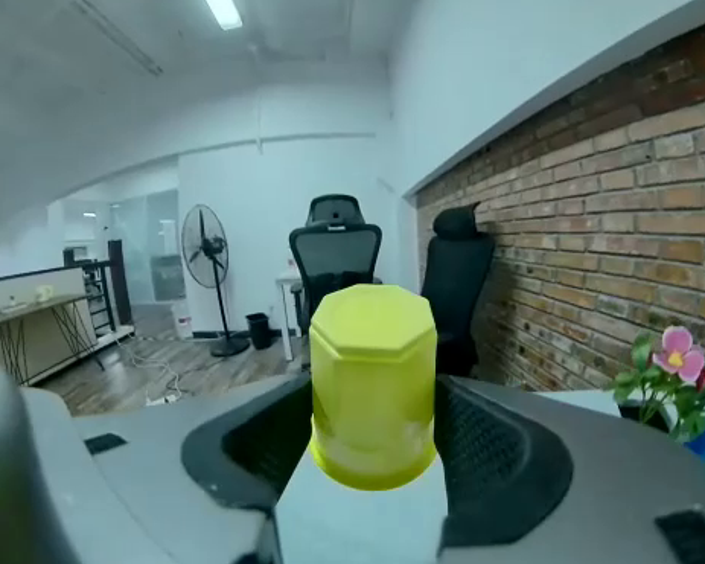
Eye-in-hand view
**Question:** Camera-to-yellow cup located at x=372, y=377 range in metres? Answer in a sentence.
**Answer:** The depth is 0.07 m.

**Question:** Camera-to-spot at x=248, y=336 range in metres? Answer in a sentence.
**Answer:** The depth is 2.45 m.

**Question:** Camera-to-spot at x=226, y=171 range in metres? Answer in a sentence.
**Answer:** The depth is 2.20 m.

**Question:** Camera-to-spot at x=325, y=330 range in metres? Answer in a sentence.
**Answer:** The depth is 0.08 m.

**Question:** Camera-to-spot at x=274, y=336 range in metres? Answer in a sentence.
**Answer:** The depth is 2.50 m.

